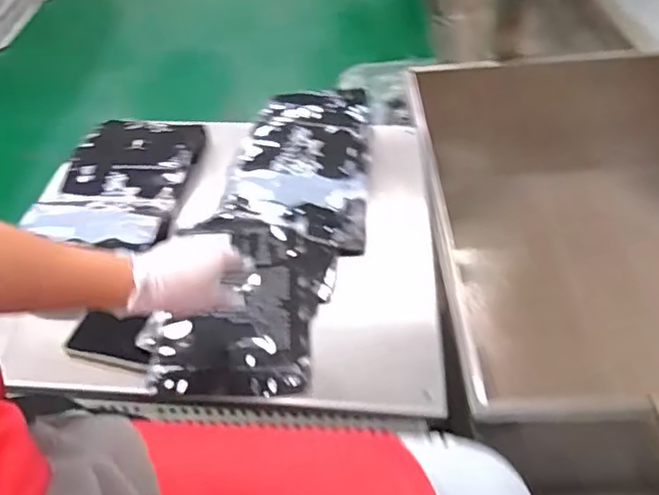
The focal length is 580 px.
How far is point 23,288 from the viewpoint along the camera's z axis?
17.36 inches

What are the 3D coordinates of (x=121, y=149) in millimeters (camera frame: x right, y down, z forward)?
(-323, -153, 876)

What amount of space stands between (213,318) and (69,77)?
1758 mm

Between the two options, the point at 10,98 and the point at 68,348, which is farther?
the point at 10,98

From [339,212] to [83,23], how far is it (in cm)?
197.8

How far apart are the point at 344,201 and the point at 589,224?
65.0cm

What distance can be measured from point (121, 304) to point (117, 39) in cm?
219.6

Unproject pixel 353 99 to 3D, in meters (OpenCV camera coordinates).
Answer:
(0.038, -0.250, 0.950)

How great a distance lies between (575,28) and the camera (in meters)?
1.75

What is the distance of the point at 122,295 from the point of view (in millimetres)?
485

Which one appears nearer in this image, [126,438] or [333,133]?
[126,438]

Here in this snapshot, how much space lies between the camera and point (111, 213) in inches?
30.59

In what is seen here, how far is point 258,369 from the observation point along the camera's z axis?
669mm

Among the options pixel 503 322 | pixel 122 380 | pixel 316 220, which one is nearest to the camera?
pixel 122 380

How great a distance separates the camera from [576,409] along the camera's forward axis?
2.152 ft

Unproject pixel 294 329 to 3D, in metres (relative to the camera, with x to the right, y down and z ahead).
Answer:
(-0.042, 0.093, 0.706)

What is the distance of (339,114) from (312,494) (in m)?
0.64

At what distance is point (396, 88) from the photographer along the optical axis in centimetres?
157.0

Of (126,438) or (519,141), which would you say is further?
(519,141)

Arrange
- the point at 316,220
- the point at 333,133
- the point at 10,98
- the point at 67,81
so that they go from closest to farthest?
the point at 316,220 < the point at 333,133 < the point at 10,98 < the point at 67,81

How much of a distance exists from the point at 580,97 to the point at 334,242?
0.86 meters

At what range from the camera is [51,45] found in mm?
2088

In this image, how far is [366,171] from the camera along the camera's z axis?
861 millimetres
